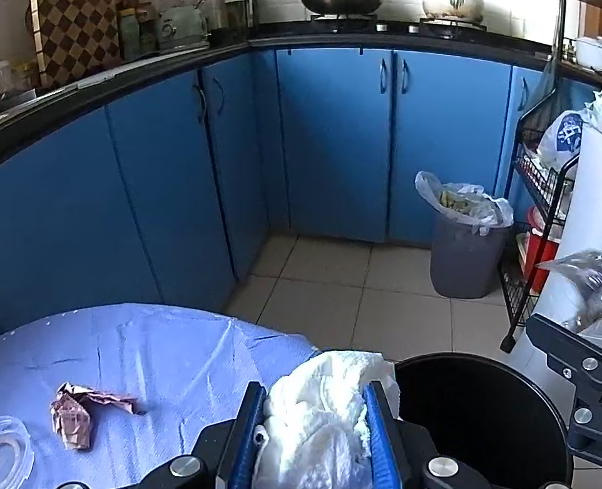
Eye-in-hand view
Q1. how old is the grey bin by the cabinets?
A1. Can't tell from a photo.

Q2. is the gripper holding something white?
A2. Yes, it is.

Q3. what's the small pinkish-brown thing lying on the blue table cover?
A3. It looks like a crumpled piece of paper or wrapper.

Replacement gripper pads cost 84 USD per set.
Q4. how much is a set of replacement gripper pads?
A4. 84 USD

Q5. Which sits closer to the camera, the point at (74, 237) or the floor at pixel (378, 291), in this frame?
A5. The point at (74, 237).

